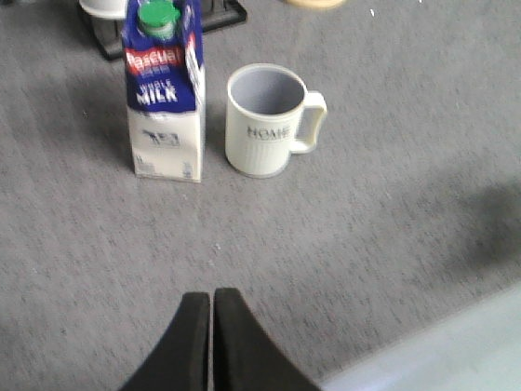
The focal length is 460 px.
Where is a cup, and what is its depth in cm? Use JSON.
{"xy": [270, 98], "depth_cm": 52.1}
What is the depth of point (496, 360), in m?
0.421
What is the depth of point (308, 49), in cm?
67.4
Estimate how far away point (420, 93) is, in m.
0.611
